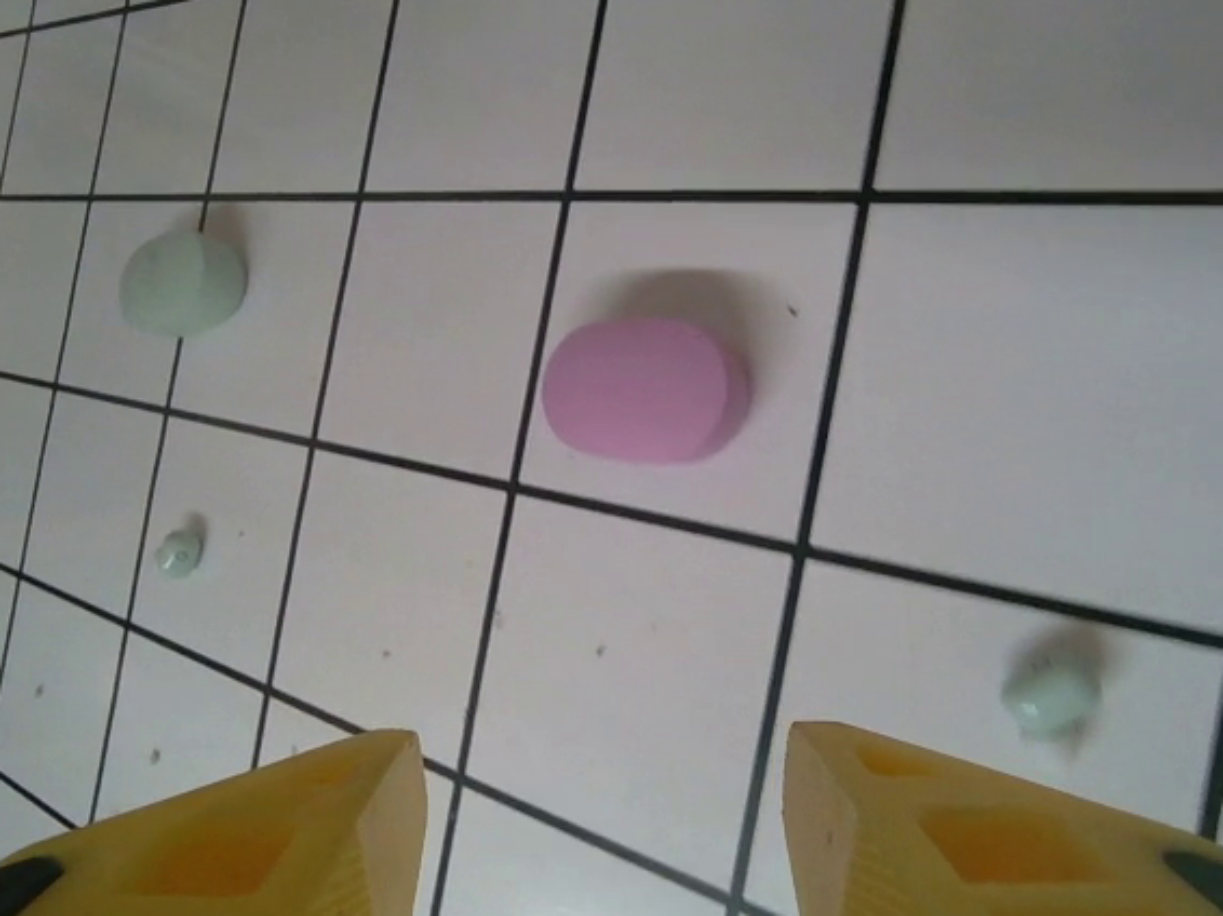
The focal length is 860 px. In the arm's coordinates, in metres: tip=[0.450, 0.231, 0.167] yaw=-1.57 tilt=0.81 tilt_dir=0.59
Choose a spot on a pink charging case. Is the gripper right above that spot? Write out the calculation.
Pink charging case: pixel (651, 392)
Spot straight below the gripper: (891, 675)
Offset right in the picture ~ -0.053 m
Offset up in the picture ~ 0.078 m
Picture right, in the arm's axes = (cos(yaw), sin(yaw)) = (cos(-1.57), sin(-1.57)) = (0.001, -1.000)
Picture up, in the arm's axes = (-sin(yaw), cos(yaw)) = (1.000, 0.001)
Move = offset right * picture right + offset up * picture up = -0.053 * (0.001, -1.000) + 0.078 * (1.000, 0.001) = (0.078, 0.053) m
New position = tip + move = (0.450, 0.231) + (0.078, 0.053) = (0.528, 0.284) m
Length of the move = sqrt(0.078**2 + 0.053**2) = 0.094 m
Lined up (within 0.02 m)? 0.094 >= 0.02, so no
